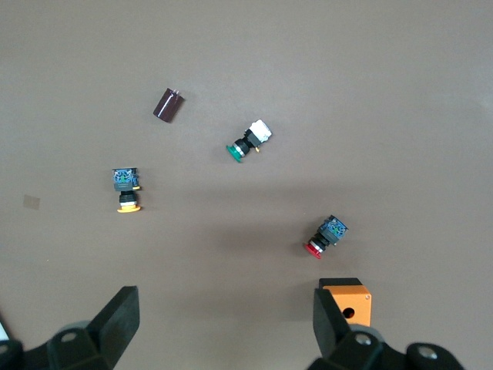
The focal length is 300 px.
**sideways offset the dark red capacitor seen at [166, 108] vs gripper**
From here, 12.4 centimetres to the left.

**In gripper-forward terms, how far away is the dark red capacitor seen at [166, 108] from the tips?**
Approx. 35.9 centimetres.

**Hand frame: the dark red capacitor seen at [166, 108]'s up/down offset from the tool axis?**
Nudge it 15.1 centimetres up.

